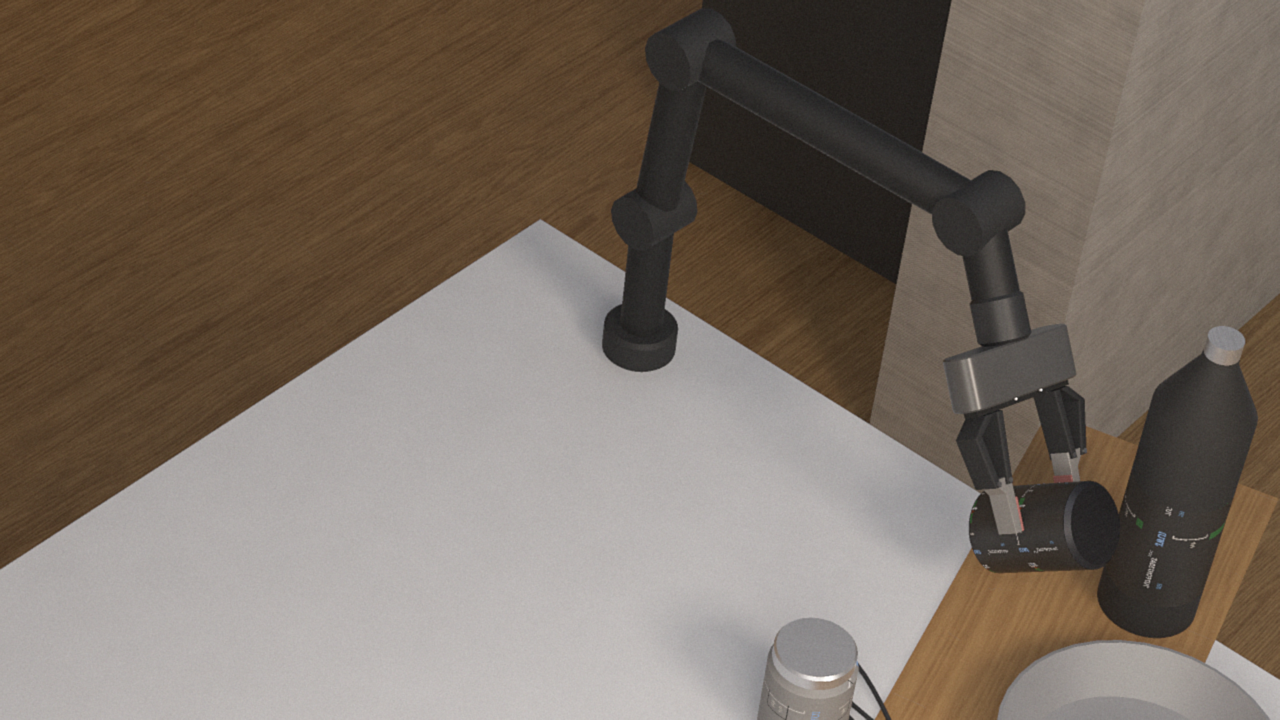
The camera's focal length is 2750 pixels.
- Say the depth of the can at column 1050, row 529. Tell me briefly.
- Its depth is about 2.27 m.
- Let me know whether the bottle at column 1180, row 491 is farther from the camera than 1 m. Return a boolean.
- true
- Let me know how far beyond the jar at column 809, row 672 pixel column 1127, row 434 sits along the viewing direction. Tell me briefly.
- 1.73 m farther.
- Estimate depth: pixel column 982, row 441. Tell me briefly.
- It's roughly 2.26 m from the lens.
- Camera-to-pixel column 788, row 626 range? Tell me briefly.
- Depth: 2.23 m.
- Based on this photo, what's the distance between pixel column 788, row 626 and pixel column 982, row 441? Tell me briefly.
- approx 0.22 m
- Camera-to-pixel column 950, row 391 range? Tell me briefly.
- Around 2.27 m.
